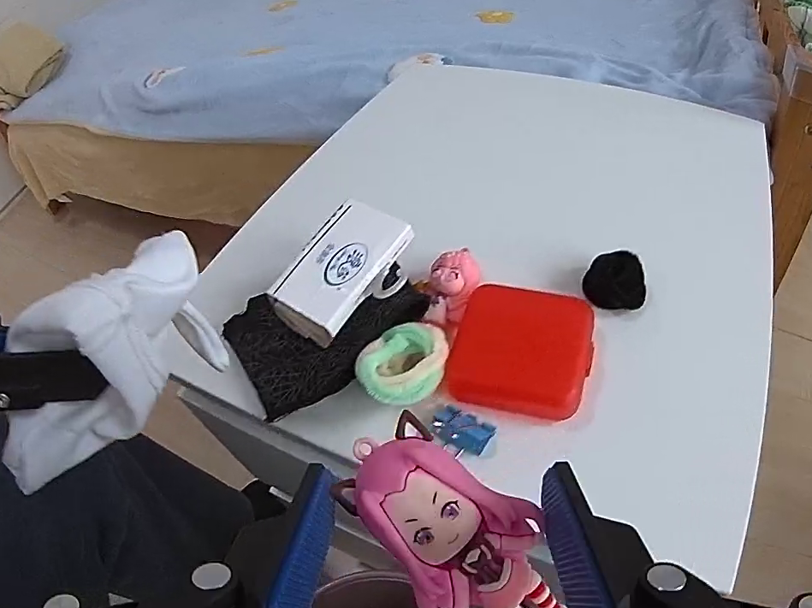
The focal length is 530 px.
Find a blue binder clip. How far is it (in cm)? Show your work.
Position in the image: (465, 431)
Edge pixels: (432, 418), (489, 446)
Apparent size = sqrt((489 - 432)**2 + (446 - 418)**2) = 64 px
Real size ~ 2.9 cm
Depth = focal length * real size / apparent size = 530 * 2.9 / 64 = 24.0 cm
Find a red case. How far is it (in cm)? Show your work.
Position in the image: (520, 354)
Edge pixels: (452, 339), (592, 366)
Apparent size = sqrt((592 - 452)**2 + (366 - 339)**2) = 143 px
Real size ~ 6.4 cm
Depth = focal length * real size / apparent size = 530 * 6.4 / 143 = 23.7 cm
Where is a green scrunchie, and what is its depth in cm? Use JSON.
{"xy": [402, 361], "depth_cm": 23.4}
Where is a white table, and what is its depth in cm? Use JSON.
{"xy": [606, 153], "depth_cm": 34.9}
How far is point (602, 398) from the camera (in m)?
0.237
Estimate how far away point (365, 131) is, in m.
0.407
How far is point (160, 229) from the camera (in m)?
1.193
